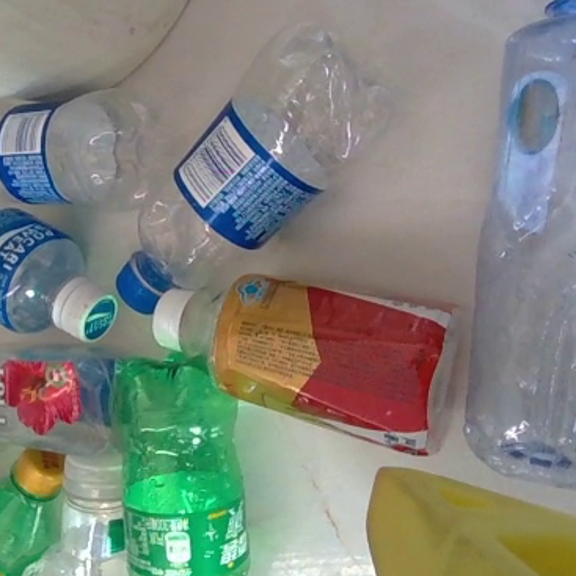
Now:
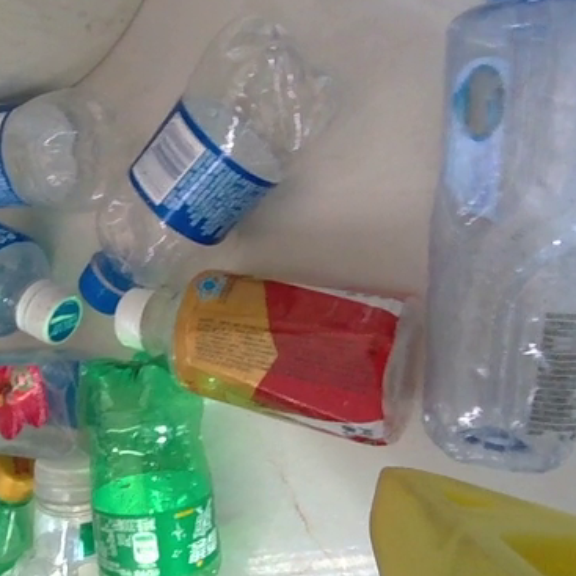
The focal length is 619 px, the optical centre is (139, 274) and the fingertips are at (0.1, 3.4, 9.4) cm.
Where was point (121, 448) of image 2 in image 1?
[156, 447]
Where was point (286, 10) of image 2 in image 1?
[337, 17]
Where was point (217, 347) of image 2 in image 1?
[259, 351]
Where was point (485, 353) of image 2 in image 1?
[534, 368]
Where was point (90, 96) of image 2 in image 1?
[133, 96]
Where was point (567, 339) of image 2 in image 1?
out of view
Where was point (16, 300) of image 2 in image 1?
[53, 297]
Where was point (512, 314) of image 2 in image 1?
[564, 330]
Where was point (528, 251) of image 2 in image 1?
out of view
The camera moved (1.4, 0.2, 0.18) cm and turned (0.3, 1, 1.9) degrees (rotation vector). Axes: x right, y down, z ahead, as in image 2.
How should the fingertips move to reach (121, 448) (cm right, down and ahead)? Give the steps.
Match in image 1: (156, 447)
Lens distortion: small
Corrected for the turn = (156, 447) rotated by (-0.3, -1, -1.9) degrees = (151, 450)
Shift in x = 151 - 121 = 30 px
Pixels from centre = 151 - 139 = 12 px
Depth = (focal length * move right - pixels from centre * move ahead) / shift = (619 * 1.4 - 12 * 0.18) / 30 = (866.6 - 2.16) / 30 = 864.44 / 30 = 28.8 cm
Right of the camera = (x - centre x) * depth / focal length = (121 - 139) * 28.8 / 619 = -0.8 cm
Down from the camera = (y - centre y) * depth / focal length = (448 - 274) * 28.8 / 619 = 8.1 cm
From the fingertips = (right, down, depth) - fingertips = (-0.8, 8.1, 28.8) - (0.1, 3.4, 9.4) = (-0.9, 4.7, 19.4) cm
Between the fingers? no
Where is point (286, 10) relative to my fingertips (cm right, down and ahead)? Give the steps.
Match in image 1: (337, 17)
Lens distortion: small
Corrected for the turn = (337, 17) rotated by (-0.3, -1, -1.9) degrees = (316, 16)
Shift in x = 316 - 286 = 30 px
Pixels from centre = 316 - 139 = 177 px
Depth = (focal length * move right - pixels from centre * move ahead) / shift = (619 * 1.4 - 177 * 0.18) / 30 = (866.6 - 31.86) / 30 = 834.74 / 30 = 27.8 cm
Right of the camera = (x - centre x) * depth / focal length = (286 - 139) * 27.8 / 619 = 6.6 cm
Down from the camera = (y - centre y) * depth / focal length = (10 - 274) * 27.8 / 619 = -11.9 cm
From the fingertips = (right, down, depth) - fingertips = (6.6, -11.9, 27.8) - (0.1, 3.4, 9.4) = (6.5, -15.3, 18.4) cm
Between the fingers? no
